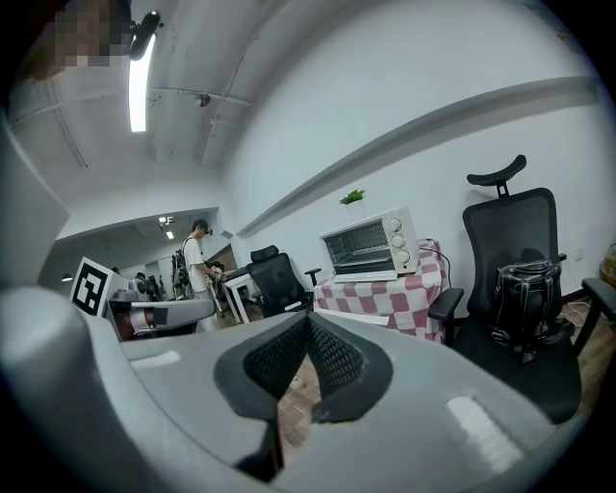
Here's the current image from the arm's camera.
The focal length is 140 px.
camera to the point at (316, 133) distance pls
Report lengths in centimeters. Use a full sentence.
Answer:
The distance from the camera to the point at (316, 133) is 103.6 centimeters.
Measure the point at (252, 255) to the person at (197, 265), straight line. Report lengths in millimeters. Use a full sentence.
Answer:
The estimated distance from the person at (197, 265) to the point at (252, 255) is 634 millimeters.
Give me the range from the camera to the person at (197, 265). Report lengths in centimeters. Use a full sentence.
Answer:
The person at (197, 265) is at a depth of 136.1 centimeters.
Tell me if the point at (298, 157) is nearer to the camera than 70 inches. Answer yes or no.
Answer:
yes
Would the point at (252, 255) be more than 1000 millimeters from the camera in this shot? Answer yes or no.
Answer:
yes
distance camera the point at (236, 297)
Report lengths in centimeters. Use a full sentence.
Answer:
The camera sees the point at (236, 297) at a depth of 153.1 centimeters.
